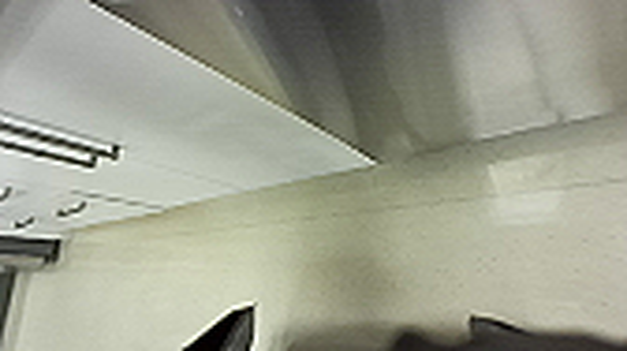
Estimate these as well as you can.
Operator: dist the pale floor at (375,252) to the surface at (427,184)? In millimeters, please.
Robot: approximately 225 mm
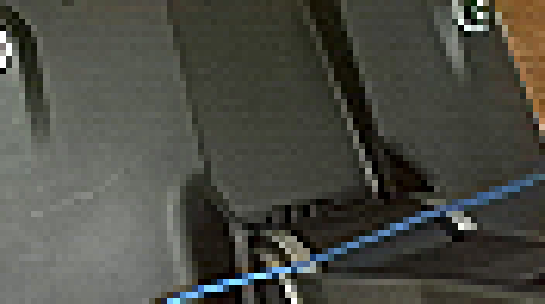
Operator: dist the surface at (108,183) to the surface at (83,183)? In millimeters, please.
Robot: approximately 19 mm
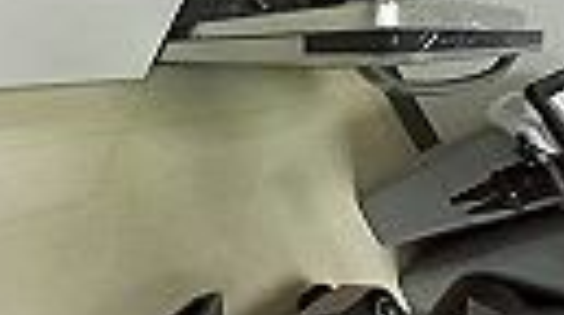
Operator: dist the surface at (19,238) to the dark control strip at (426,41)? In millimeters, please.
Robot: approximately 843 mm
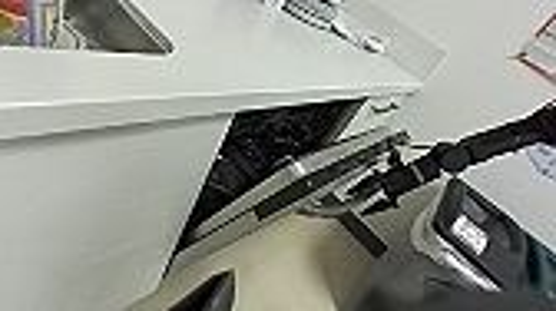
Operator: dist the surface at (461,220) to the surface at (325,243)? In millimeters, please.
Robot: approximately 822 mm
